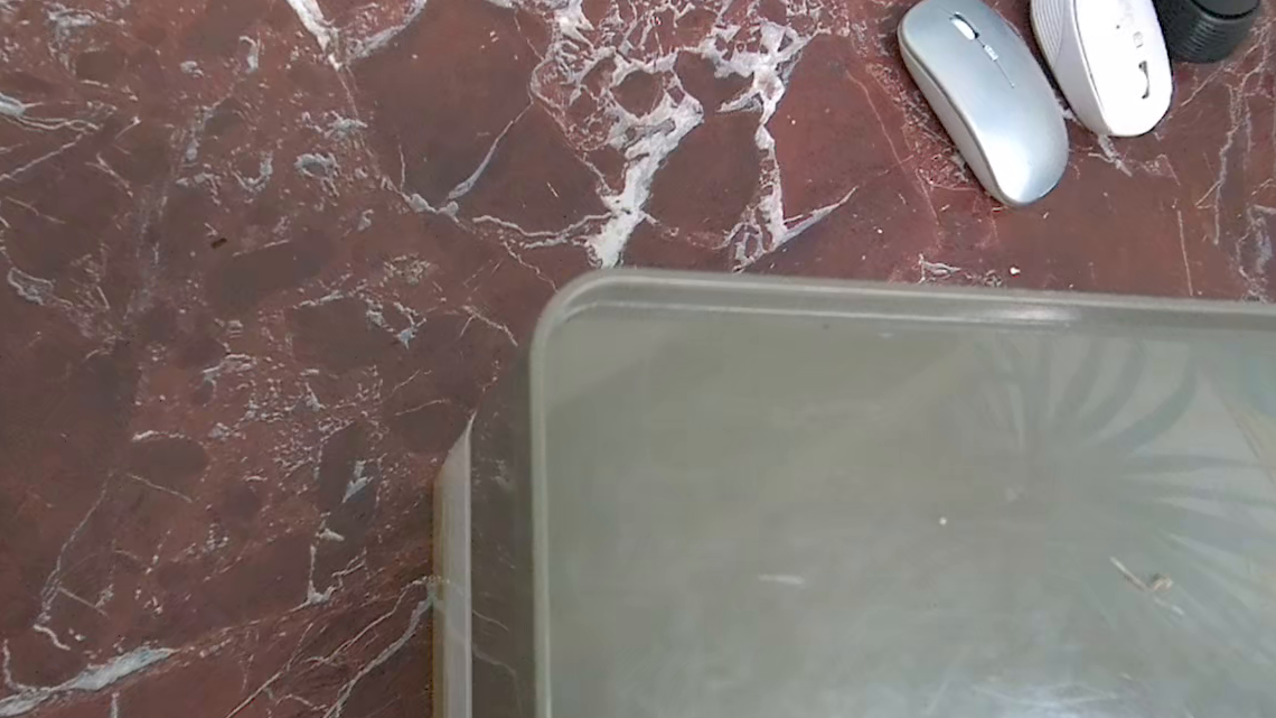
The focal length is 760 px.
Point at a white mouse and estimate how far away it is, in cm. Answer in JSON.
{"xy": [1092, 12], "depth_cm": 39.0}
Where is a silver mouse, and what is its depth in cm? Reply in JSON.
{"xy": [965, 54], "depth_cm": 37.5}
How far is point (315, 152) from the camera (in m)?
0.32
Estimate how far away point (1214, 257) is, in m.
0.42
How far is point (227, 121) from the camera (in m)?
0.32
